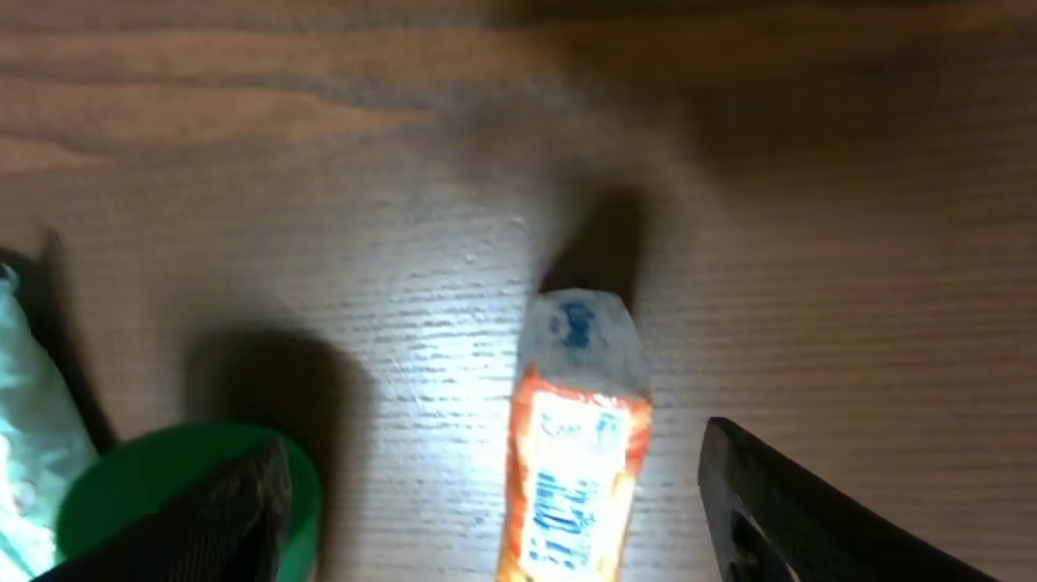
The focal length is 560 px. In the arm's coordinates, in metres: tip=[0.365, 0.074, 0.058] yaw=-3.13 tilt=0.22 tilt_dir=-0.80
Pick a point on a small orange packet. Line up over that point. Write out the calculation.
Small orange packet: pixel (581, 402)
Spot straight below the gripper: (499, 406)
Offset right in the picture: about 0.016 m
Offset up in the picture: about 0.007 m
Picture right, in the arm's axes = (cos(yaw), sin(yaw)) = (cos(-3.13), sin(-3.13)) = (-1.000, -0.012)
Picture up, in the arm's axes = (-sin(yaw), cos(yaw)) = (0.012, -1.000)
Move = offset right * picture right + offset up * picture up = 0.016 * (-1.000, -0.012) + 0.007 * (0.012, -1.000) = (-0.016, -0.007) m
New position = tip + move = (0.365, 0.074) + (-0.016, -0.007) = (0.349, 0.067) m
Length of the move = sqrt((-0.016)^2 + (-0.007)^2) = 0.017 m
Lined up already (within 0.02 m)? 0.017 < 0.02, so yes
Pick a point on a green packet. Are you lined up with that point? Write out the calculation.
Green packet: pixel (16, 450)
Spot straight below the gripper: (499, 406)
Offset right in the picture: about -0.152 m
Offset up in the picture: about -0.040 m
Picture right, in the arm's axes = (cos(yaw), sin(yaw)) = (cos(-3.13), sin(-3.13)) = (-1.000, -0.012)
Picture up, in the arm's axes = (-sin(yaw), cos(yaw)) = (0.012, -1.000)
Move = offset right * picture right + offset up * picture up = -0.152 * (-1.000, -0.012) + (-0.040) * (0.012, -1.000) = (0.152, 0.042) m
New position = tip + move = (0.365, 0.074) + (0.152, 0.042) = (0.517, 0.116) m
Length of the move = sqrt(0.152^2 + 0.042^2) = 0.158 m
Lined up (within 0.02 m)? 0.158 >= 0.02, so no
